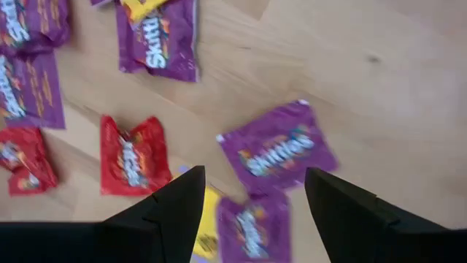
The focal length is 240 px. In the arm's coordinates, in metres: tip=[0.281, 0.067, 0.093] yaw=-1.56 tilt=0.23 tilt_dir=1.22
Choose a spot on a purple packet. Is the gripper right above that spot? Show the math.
Purple packet: at (277, 155)
Where the gripper would land: (270, 125)
Offset right in the image ≈ 0.007 m
Offset up in the image ≈ -0.025 m
Image right, in the arm's axes = (cos(yaw), sin(yaw)) = (cos(-1.56), sin(-1.56)) = (0.011, -1.000)
Image up, in the arm's axes = (-sin(yaw), cos(yaw)) = (1.000, 0.011)
Move = offset right · image right + offset up · image up = 0.007 · (0.011, -1.000) + (-0.025) · (1.000, 0.011) = (-0.025, -0.007) m
Target = tip + move = (0.281, 0.067) + (-0.025, -0.007) = (0.256, 0.060) m
Distance to move = √((-0.025)² + (-0.007)²) = 0.026 m
Lined up (within 0.02 m)? 0.026 ≥ 0.02, so no
